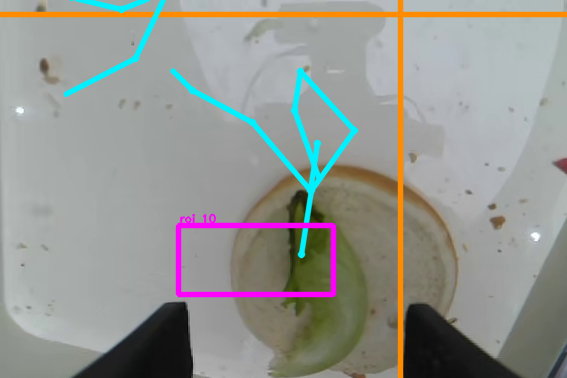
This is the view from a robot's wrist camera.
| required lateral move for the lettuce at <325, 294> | Right |
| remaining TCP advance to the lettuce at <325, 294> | 6.5 cm |
